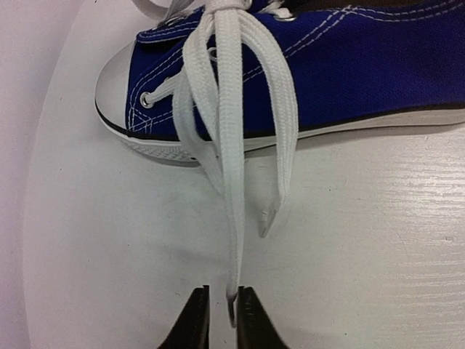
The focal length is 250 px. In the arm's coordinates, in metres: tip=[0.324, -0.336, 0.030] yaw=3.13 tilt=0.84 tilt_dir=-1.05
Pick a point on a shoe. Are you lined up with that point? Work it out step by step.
Shoe: at (349, 80)
Going straight down, the gripper lands at: (255, 282)
Offset right in the picture ~ 0.056 m
Offset up in the picture ~ 0.080 m
Picture right, in the arm's axes = (cos(yaw), sin(yaw)) = (cos(3.13), sin(3.13)) = (-1.000, 0.012)
Picture up, in the arm's axes = (-sin(yaw), cos(yaw)) = (-0.012, -1.000)
Move = offset right * picture right + offset up * picture up = 0.056 * (-1.000, 0.012) + 0.080 * (-0.012, -1.000) = (-0.057, -0.079) m
New position = tip + move = (0.324, -0.336) + (-0.057, -0.079) = (0.267, -0.415) m
Length of the move = sqrt((-0.057)**2 + (-0.079)**2) = 0.097 m
Lined up (within 0.02 m)? 0.097 >= 0.02, so no
